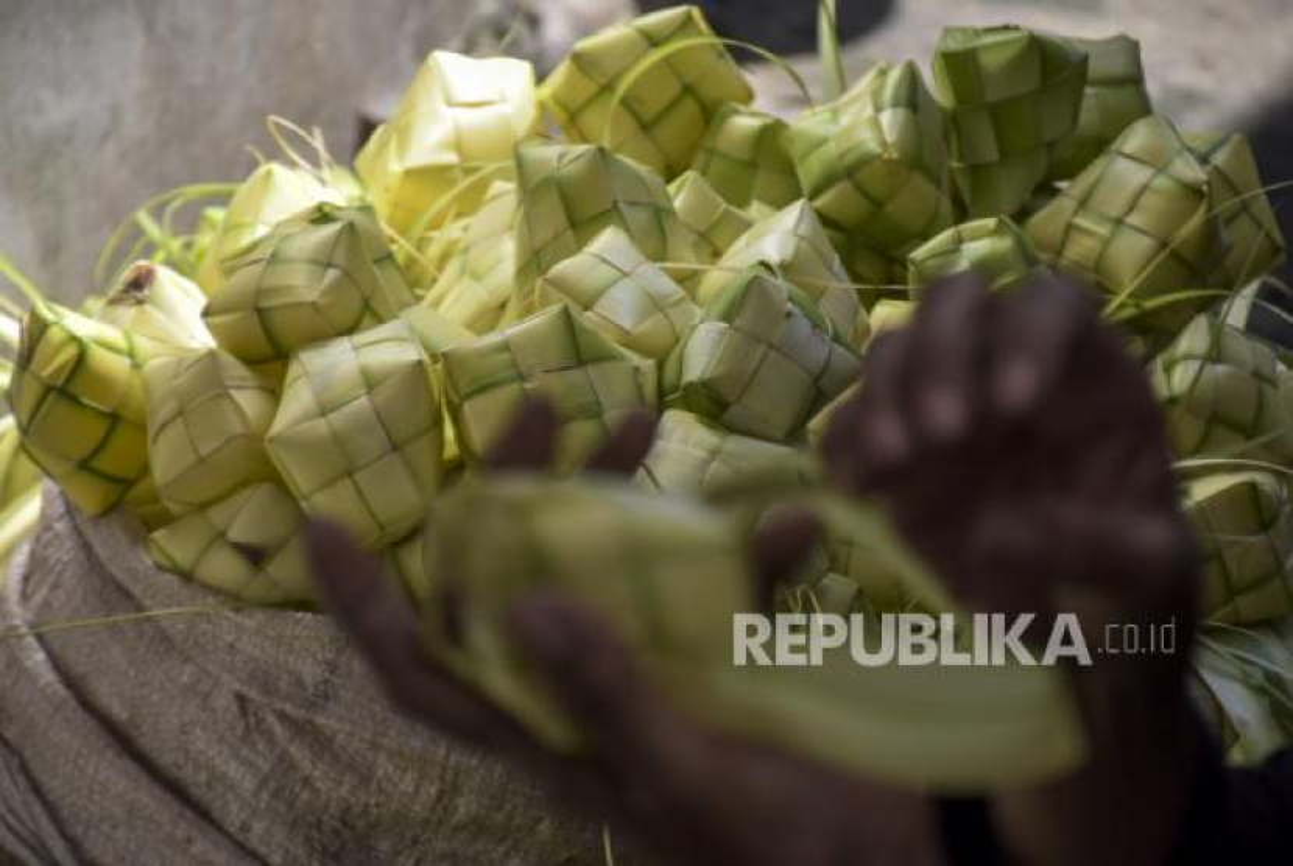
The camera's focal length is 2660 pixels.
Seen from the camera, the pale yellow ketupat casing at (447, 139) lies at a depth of 39.1 in.
